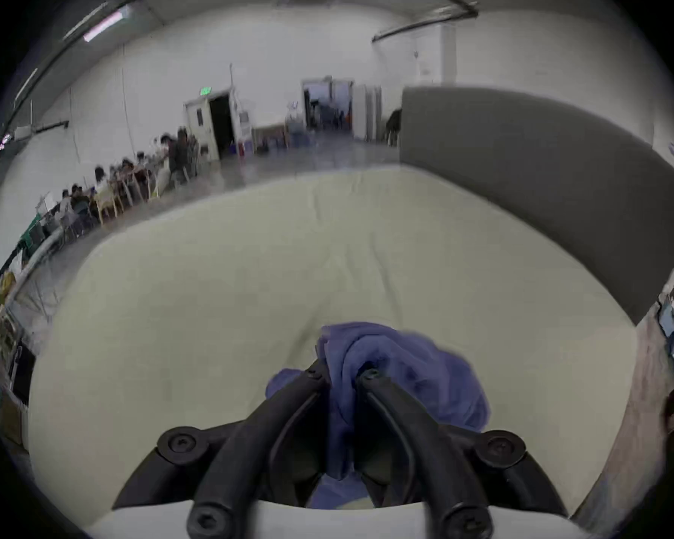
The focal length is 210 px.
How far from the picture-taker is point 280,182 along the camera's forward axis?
3.151 ft

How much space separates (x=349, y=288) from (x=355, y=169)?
88.5 centimetres

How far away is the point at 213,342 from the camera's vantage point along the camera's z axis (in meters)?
0.31

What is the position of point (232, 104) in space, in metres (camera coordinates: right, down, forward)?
(-3.083, -4.807, 4.579)

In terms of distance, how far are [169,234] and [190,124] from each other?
22.269 feet

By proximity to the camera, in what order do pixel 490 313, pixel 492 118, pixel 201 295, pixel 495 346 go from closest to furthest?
pixel 495 346
pixel 490 313
pixel 201 295
pixel 492 118

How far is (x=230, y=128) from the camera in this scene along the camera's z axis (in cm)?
523.3

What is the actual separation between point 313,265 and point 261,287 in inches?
4.72

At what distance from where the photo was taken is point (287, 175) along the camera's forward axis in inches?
129.82

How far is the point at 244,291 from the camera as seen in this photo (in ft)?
1.33

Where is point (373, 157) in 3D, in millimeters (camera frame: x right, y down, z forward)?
(752, -2336, 4042)

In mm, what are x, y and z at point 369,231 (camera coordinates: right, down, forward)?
(85, -99, 556)

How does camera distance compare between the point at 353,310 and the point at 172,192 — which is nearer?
the point at 353,310

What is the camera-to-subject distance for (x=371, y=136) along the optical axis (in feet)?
18.90

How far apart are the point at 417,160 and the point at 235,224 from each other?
3.296ft

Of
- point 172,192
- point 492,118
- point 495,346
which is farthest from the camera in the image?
point 172,192

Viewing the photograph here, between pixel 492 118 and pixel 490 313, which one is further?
pixel 492 118

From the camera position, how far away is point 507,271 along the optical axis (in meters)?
0.41

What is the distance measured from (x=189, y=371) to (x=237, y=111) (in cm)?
709.6

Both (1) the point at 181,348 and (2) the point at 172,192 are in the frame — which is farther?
(2) the point at 172,192

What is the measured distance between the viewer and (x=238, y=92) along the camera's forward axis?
174.15 inches

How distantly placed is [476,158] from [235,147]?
689.2 cm

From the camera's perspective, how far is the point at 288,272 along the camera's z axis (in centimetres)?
44.3
